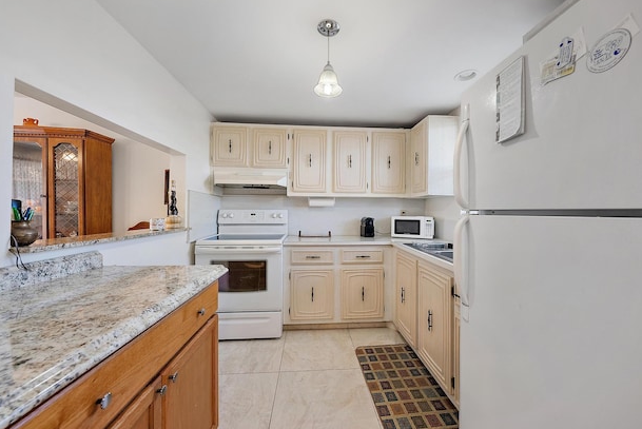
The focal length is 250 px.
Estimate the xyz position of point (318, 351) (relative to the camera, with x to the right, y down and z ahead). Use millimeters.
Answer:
(-15, 1206, 2169)

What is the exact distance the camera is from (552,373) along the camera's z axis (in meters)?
0.69

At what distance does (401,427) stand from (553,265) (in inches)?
51.5

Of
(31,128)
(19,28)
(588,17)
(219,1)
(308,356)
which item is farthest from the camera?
(31,128)

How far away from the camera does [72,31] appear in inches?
45.8

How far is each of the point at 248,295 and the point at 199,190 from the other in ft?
3.74

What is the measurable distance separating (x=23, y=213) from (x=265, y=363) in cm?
173

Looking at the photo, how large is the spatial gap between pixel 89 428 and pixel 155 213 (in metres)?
2.87

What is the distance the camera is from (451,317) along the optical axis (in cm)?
149

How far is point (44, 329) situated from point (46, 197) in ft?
9.52

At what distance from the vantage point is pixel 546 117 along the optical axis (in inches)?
28.3

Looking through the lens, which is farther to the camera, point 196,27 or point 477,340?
point 196,27

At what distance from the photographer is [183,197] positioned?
7.28ft

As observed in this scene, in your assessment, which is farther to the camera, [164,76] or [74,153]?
[74,153]

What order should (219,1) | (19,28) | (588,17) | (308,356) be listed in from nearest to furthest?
(588,17) < (19,28) < (219,1) < (308,356)

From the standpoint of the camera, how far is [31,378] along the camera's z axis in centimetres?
43

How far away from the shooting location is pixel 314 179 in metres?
2.84

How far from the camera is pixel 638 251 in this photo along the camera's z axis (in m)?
0.51

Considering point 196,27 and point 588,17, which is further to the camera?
point 196,27

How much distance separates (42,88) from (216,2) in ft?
2.81

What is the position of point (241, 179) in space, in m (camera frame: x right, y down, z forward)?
(-0.83, -0.36, 2.62)

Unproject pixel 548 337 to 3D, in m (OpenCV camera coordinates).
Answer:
(0.67, 0.36, 0.71)

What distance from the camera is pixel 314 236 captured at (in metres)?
3.10
